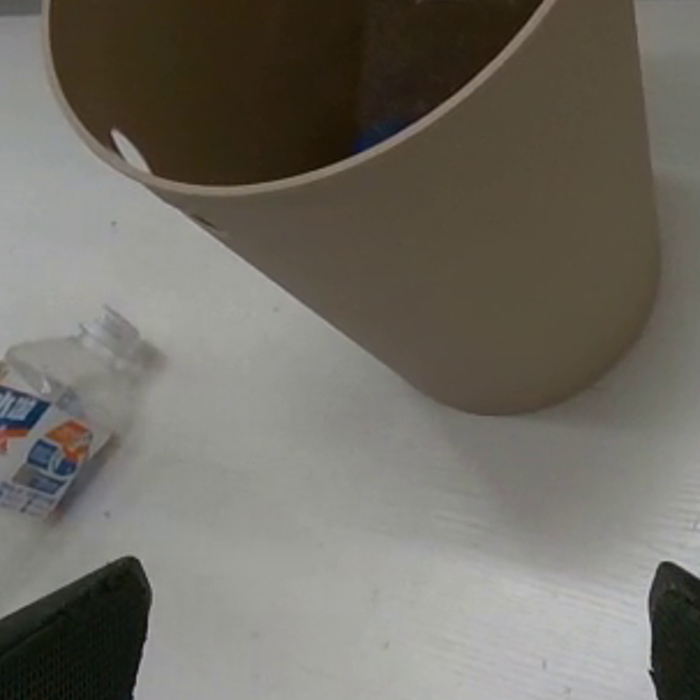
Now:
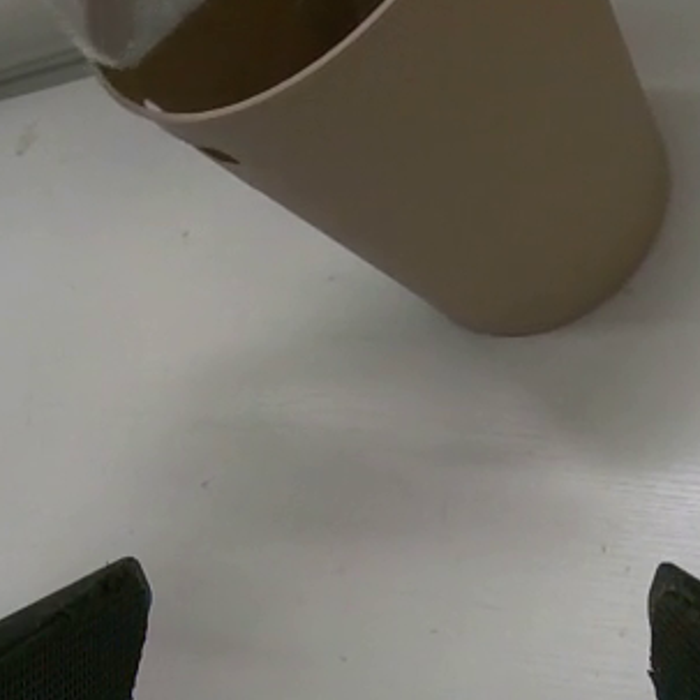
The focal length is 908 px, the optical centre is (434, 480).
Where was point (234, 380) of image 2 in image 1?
[153, 401]
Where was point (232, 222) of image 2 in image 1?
[168, 221]
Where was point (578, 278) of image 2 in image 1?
[556, 374]
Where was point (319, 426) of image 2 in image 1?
[245, 472]
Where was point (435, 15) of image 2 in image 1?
[486, 125]
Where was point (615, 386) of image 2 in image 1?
[576, 489]
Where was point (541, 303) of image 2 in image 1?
[512, 393]
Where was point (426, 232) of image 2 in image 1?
[413, 323]
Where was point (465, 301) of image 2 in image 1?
[432, 380]
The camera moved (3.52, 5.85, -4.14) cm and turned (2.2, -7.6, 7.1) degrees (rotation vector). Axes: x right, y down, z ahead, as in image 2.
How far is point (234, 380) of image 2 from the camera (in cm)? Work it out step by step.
In image 1: (153, 401)
Lens distortion: small
Corrected for the turn = (153, 401) rotated by (-2.2, 7.6, -7.1) degrees = (275, 465)
Disparity in y = 465 − 380 = 85 px
Pixels from centre = 465 − 480 = -15 px
Depth = (focal length × move down − pixels from centre × move ahead) ÷ disparity = (908 × 5.85 − (-15) × (-4.14)) ÷ 85 = (5311.8 − 62.1) ÷ 85 = 5249.7 ÷ 85 = 61.8 cm
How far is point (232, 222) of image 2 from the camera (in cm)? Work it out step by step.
In image 1: (168, 221)
Lens distortion: small
Corrected for the turn = (168, 221) rotated by (-2.2, 7.6, -7.1) degrees = (270, 292)
Disparity in y = 292 − 222 = 70 px
Pixels from centre = 292 − 480 = -188 px
Depth = (focal length × move down − pixels from centre × move ahead) ÷ disparity = (908 × 5.85 − (-188) × (-4.14)) ÷ 70 = (5311.8 − 778.32) ÷ 70 = 4533.48 ÷ 70 = 64.8 cm
